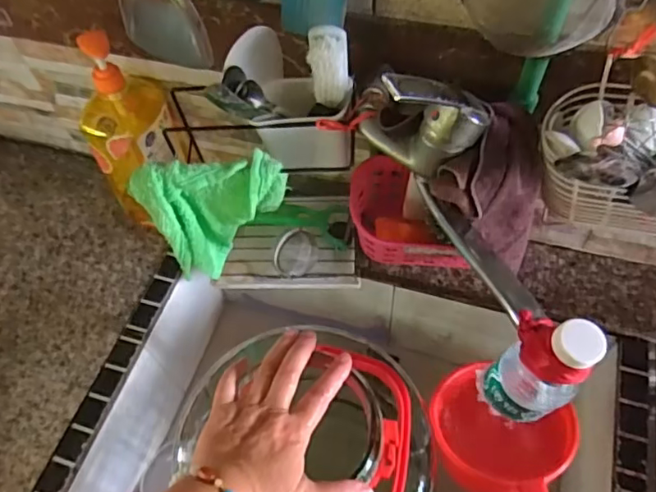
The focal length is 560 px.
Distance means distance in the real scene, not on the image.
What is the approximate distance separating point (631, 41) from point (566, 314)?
0.354 m

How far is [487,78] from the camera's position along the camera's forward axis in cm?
58.0

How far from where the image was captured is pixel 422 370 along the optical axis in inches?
35.95

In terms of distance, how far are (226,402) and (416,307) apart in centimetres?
44.2

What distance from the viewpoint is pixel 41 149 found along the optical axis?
962mm

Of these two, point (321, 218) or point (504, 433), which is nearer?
point (504, 433)

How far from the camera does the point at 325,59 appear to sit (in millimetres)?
505

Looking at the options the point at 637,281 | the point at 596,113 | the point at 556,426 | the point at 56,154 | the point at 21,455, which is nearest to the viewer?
the point at 596,113

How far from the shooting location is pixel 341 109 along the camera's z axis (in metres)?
0.557

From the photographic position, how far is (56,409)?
69.3 centimetres

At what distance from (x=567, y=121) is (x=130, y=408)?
0.630 metres

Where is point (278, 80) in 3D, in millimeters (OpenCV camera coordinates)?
(-50, -170, 572)

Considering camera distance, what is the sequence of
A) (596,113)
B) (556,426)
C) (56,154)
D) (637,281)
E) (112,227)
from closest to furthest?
1. (596,113)
2. (556,426)
3. (637,281)
4. (112,227)
5. (56,154)

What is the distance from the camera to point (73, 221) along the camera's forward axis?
87.1 cm

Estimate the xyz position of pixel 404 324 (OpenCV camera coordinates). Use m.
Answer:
(0.118, 0.121, 0.871)

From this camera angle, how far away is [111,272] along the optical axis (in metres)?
0.810

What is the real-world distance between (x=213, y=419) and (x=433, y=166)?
0.292 metres

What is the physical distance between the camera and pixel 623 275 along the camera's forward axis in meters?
0.752

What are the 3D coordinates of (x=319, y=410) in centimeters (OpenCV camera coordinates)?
(-0.7, 13.6, 46.3)

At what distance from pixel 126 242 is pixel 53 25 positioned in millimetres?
311

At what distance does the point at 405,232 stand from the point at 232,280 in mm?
260

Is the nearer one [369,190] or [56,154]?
[369,190]

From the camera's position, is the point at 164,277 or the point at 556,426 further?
the point at 164,277
